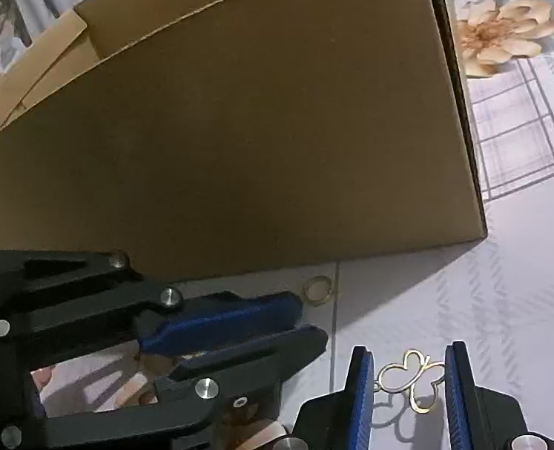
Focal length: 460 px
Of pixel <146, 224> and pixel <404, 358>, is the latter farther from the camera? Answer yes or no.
No
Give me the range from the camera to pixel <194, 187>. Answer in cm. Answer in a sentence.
It's about 15.6cm away.
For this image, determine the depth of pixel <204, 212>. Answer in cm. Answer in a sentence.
It's roughly 16.8cm from the lens.
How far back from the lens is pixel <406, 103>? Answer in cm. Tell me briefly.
Roughly 11.3cm.
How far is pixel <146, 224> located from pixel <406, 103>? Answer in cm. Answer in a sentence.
It's about 11.4cm.
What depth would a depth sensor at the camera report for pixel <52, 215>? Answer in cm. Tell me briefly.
18.8cm.
